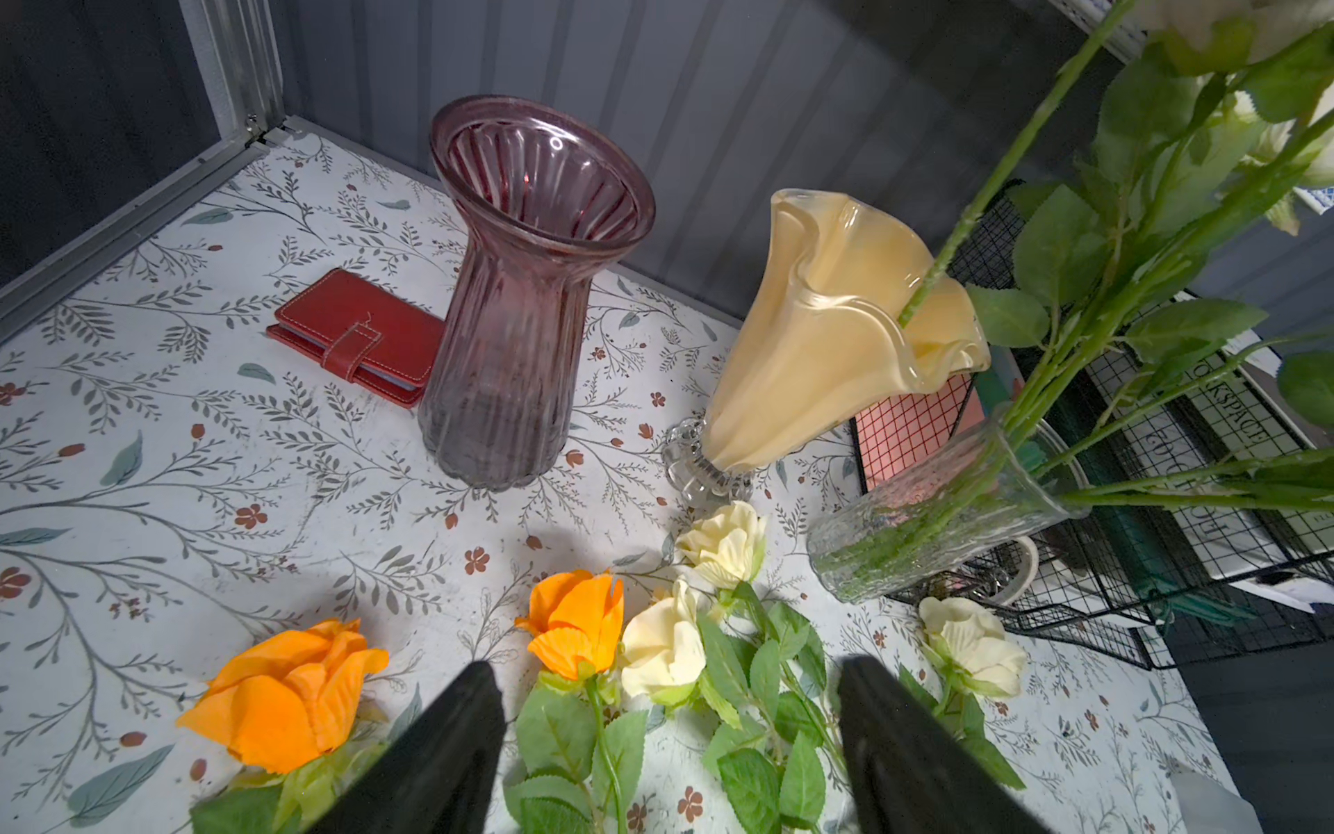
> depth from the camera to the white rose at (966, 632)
It's roughly 15.4 in from the lens.
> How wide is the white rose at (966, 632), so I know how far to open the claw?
roughly 2.2 in
